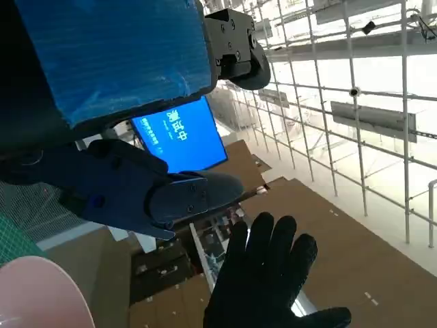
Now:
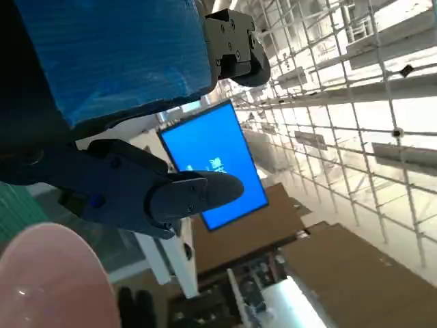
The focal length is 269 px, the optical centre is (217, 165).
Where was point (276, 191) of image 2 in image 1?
[238, 148]
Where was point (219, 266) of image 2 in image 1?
[182, 221]
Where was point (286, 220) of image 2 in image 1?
[247, 176]
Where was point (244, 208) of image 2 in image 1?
[203, 163]
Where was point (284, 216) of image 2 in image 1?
[245, 173]
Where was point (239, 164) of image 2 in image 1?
[198, 118]
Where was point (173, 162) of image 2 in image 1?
hidden
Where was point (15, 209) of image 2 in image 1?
out of view
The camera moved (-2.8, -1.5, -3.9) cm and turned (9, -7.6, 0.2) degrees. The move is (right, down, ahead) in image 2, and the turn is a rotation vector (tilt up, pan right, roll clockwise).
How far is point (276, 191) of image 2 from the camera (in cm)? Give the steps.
Match in image 1: (238, 148)
Lens distortion: small
Corrected for the turn = (238, 148) rotated by (-9, 7.6, -0.2) degrees = (275, 190)
Shift in x = 275 - 276 = -1 px, too small to triangulate
Depth ≈ 414.6 cm
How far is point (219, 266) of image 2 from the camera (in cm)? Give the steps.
Match in image 1: (182, 221)
Lens distortion: small
Corrected for the turn = (182, 221) rotated by (-9, 7.6, -0.2) degrees = (217, 266)
Shift in x = 217 - 219 = -2 px, too small to triangulate
Depth ≈ 369.8 cm
